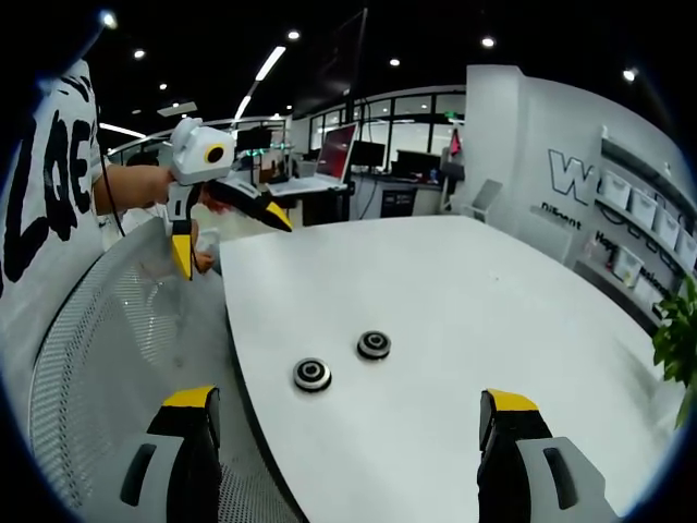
Looking at this photo, is the point at (454, 397) or the point at (482, 119) farther from where the picture was taken?

The point at (482, 119).

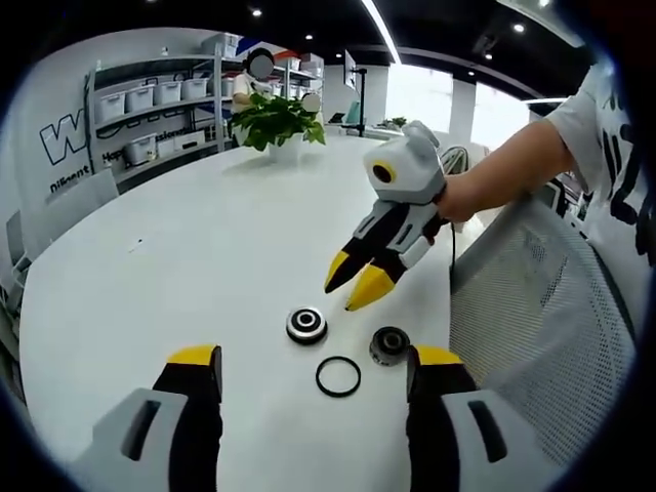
Looking at this photo, is the point at (206, 386) or the point at (417, 154) farther from where the picture was taken?

The point at (417, 154).

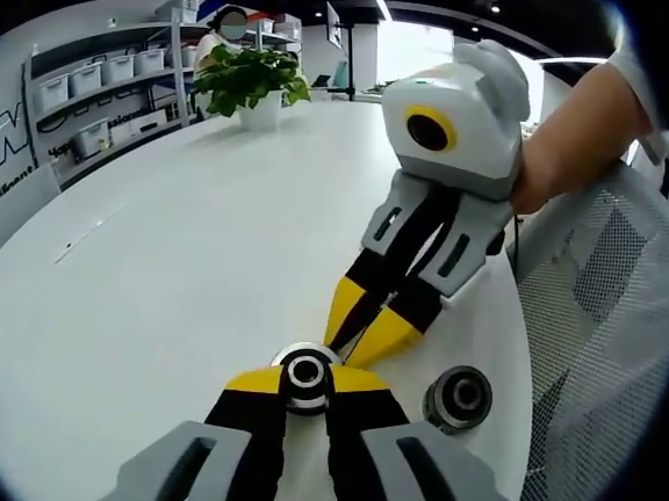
Looking at this photo, is the point at (319, 101) or the point at (500, 137) farther from where the picture was taken?

The point at (319, 101).

